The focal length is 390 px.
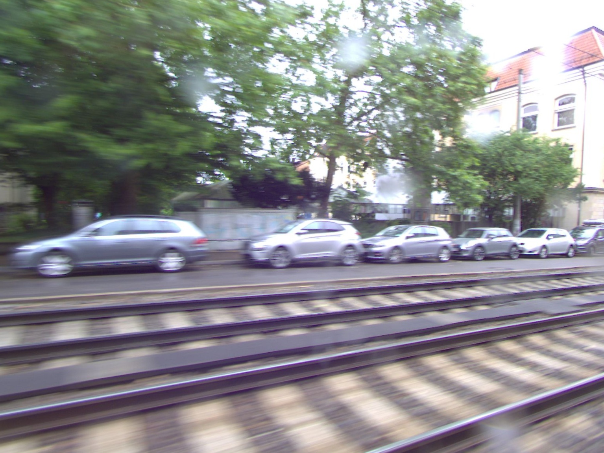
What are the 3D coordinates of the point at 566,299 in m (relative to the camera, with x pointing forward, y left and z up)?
(7.30, -5.11, -1.35)

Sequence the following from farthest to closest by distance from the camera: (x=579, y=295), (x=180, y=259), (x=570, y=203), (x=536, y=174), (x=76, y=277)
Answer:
(x=570, y=203) > (x=536, y=174) > (x=180, y=259) > (x=76, y=277) > (x=579, y=295)

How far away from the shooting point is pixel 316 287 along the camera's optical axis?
744 centimetres

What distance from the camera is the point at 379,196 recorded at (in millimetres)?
28954

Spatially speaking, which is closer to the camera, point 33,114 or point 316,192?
point 33,114

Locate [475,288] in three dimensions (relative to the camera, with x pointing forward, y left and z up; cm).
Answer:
(860, -392, -135)

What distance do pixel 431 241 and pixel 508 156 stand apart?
427 inches

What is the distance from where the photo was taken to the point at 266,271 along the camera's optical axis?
11741mm

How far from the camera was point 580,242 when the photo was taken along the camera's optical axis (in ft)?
69.5

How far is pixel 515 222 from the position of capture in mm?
25072

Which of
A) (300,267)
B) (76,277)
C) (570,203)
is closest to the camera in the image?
(76,277)

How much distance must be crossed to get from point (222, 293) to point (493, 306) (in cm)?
477

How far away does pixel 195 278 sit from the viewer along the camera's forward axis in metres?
8.97

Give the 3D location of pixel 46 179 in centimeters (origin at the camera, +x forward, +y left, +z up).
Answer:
(1503, 964, 170)

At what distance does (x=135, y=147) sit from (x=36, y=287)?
13.8 feet

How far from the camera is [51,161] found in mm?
10738

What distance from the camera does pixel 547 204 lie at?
2567cm

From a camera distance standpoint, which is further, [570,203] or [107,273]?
[570,203]

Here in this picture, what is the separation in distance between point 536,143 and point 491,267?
44.4ft

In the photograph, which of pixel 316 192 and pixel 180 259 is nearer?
pixel 180 259

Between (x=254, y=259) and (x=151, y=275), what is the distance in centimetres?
295

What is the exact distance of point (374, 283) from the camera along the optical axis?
26.6ft

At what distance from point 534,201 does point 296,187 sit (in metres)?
17.4
